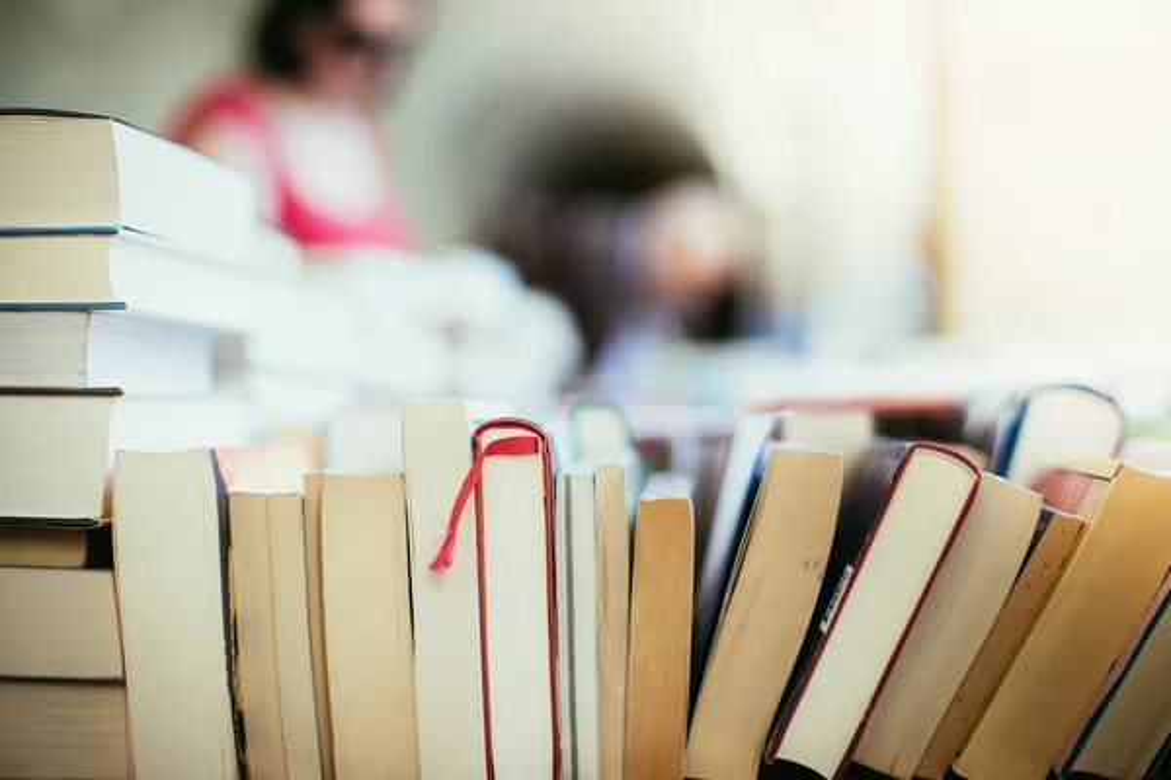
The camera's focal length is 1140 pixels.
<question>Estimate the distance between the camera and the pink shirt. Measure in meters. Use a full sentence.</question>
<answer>The estimated depth of the pink shirt from the camera is 1.92 meters.</answer>
